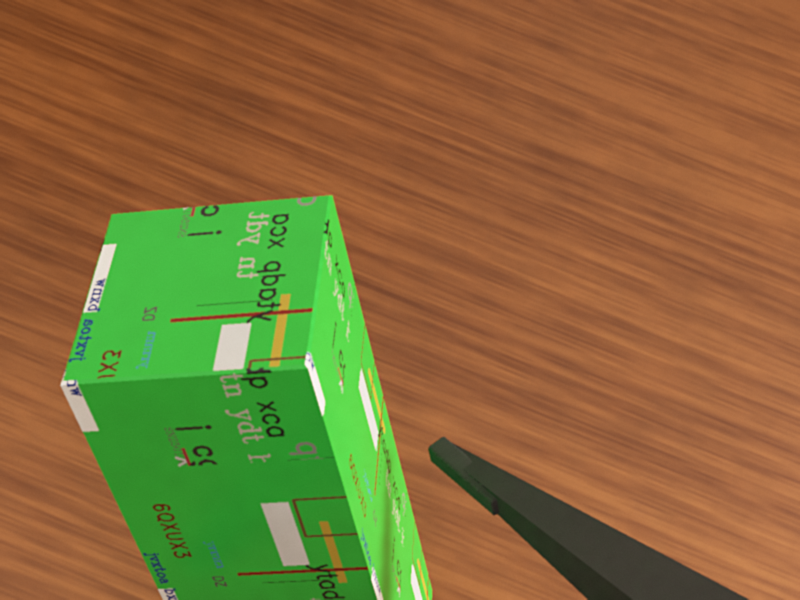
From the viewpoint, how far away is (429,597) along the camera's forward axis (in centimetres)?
55.9

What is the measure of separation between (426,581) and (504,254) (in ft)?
0.635

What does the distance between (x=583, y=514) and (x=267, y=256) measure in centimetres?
12.6

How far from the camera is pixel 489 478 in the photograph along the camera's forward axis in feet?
1.531

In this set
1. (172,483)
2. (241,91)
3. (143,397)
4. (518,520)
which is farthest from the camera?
(241,91)

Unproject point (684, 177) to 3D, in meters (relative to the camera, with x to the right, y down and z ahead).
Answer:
(0.139, -0.060, 0.711)

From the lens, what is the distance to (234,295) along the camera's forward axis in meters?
0.403

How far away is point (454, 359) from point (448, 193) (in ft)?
0.269

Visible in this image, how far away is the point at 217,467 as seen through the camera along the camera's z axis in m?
0.410

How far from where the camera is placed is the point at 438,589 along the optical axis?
64.9 cm

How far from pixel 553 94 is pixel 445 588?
0.246m

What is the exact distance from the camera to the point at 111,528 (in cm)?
64.6

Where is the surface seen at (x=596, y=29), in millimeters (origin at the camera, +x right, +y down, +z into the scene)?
(98, -135, 730)

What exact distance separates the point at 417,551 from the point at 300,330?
0.575ft

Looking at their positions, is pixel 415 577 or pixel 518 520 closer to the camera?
pixel 518 520

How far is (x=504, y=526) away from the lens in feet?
2.160

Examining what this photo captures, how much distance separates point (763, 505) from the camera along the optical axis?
669 millimetres

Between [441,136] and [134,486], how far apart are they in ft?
1.092

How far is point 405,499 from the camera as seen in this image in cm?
52.0

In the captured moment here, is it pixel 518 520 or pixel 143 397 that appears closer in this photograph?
pixel 143 397

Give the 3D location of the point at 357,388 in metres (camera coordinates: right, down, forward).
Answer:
(-0.013, 0.027, 0.445)

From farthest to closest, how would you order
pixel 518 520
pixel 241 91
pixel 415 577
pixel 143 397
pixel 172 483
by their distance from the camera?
pixel 241 91, pixel 415 577, pixel 518 520, pixel 172 483, pixel 143 397

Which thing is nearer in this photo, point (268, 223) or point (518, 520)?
point (268, 223)
